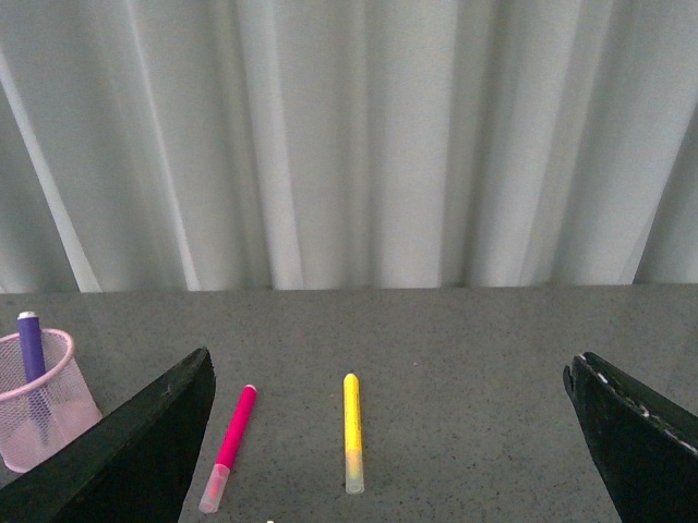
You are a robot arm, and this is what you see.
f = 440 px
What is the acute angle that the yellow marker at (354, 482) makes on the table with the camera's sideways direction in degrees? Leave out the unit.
89
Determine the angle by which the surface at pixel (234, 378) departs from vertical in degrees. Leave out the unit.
90
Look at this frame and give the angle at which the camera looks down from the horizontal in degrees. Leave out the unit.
28
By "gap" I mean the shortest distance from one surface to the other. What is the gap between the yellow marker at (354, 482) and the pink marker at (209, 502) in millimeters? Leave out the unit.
89
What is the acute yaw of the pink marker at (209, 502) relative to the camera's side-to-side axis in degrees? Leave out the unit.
85
